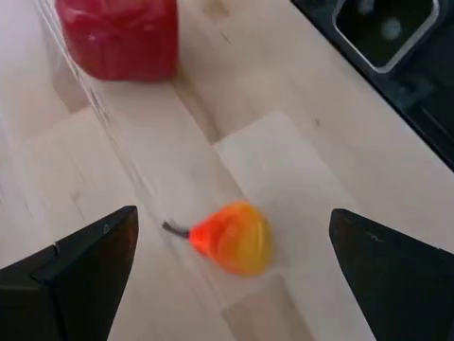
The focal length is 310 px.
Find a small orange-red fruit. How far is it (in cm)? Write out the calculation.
Pixel: (227, 236)
Edge pixels: (215, 212), (258, 274)
Apparent size = sqrt((258 - 215)^2 + (274 - 212)^2) = 75 px
Real size: about 3.0 cm
Distance = focal length * real size / apparent size = 310 * 3.0 / 75 = 12.4 cm
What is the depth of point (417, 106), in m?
0.161
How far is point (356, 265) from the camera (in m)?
0.090
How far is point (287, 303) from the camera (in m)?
0.134
